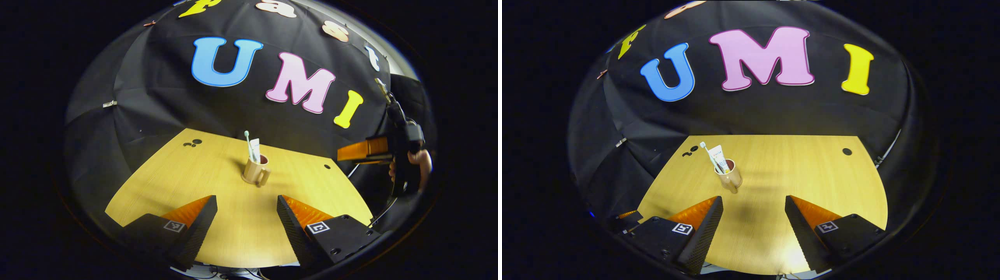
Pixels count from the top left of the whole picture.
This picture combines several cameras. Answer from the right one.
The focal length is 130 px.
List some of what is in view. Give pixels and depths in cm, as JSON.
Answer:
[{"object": "cup", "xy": [728, 176], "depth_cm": 41.2}]

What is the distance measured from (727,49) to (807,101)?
15.35 inches

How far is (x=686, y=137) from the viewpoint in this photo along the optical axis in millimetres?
823

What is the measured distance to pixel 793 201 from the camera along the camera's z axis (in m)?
0.12

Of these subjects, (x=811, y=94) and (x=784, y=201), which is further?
(x=811, y=94)

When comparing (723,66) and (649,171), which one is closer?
(723,66)

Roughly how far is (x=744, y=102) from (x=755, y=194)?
42.4 cm

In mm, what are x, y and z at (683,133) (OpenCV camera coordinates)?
(-478, -78, 785)

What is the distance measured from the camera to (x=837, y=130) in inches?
22.25

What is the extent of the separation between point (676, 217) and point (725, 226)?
0.34 m

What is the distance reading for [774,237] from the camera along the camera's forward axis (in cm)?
27.6

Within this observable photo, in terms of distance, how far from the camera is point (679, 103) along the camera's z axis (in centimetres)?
53.8

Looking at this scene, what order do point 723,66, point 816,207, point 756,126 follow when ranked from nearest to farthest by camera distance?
point 816,207
point 723,66
point 756,126

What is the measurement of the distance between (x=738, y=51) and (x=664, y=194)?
0.76m

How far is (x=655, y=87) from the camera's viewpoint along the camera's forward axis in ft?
1.40

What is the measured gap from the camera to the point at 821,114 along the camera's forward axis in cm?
50.2

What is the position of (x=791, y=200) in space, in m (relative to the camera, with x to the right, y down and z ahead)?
(0.046, 0.074, 0.124)

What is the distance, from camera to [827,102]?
442 millimetres
